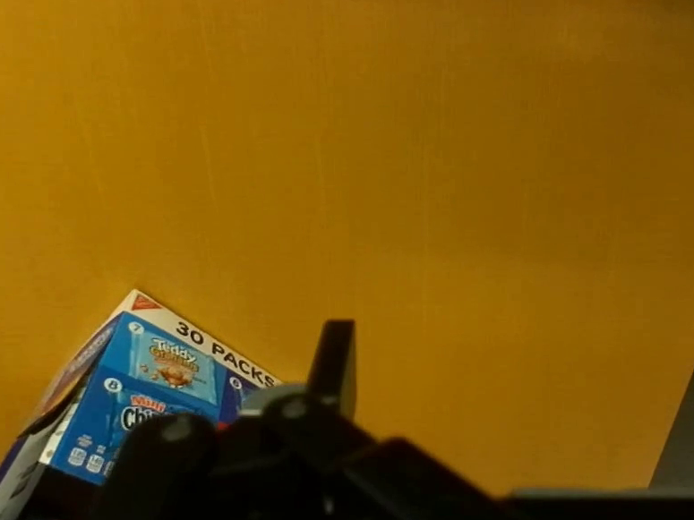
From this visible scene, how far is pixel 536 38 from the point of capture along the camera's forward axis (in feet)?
1.929

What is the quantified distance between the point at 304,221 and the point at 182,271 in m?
0.140

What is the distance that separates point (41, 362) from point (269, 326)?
25.4 cm

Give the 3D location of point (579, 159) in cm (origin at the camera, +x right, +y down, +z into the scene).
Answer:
(23.5, -10.2, 64.4)

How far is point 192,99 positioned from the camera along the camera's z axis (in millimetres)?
620

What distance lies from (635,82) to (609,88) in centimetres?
2.5

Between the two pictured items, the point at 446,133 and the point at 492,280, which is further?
the point at 492,280

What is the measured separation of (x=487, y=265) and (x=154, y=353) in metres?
0.351

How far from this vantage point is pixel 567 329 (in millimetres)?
742

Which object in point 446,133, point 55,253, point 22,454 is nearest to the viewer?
point 22,454

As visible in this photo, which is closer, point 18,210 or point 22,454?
point 22,454

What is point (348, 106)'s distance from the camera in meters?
0.621

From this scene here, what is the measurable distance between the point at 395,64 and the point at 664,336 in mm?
451

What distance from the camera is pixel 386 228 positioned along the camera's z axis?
682mm

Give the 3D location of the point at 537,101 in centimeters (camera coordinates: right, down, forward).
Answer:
(18.3, -15.3, 61.5)

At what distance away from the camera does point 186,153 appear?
646 mm

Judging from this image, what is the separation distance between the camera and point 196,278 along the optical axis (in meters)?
0.711

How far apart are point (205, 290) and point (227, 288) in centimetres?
2.3

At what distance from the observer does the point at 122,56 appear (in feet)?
1.976

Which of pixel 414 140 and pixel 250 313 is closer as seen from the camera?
pixel 414 140

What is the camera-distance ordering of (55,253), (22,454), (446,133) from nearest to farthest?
(22,454), (446,133), (55,253)

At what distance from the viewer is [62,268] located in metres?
0.705

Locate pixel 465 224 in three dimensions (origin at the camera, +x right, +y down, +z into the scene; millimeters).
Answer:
(124, -38, 679)
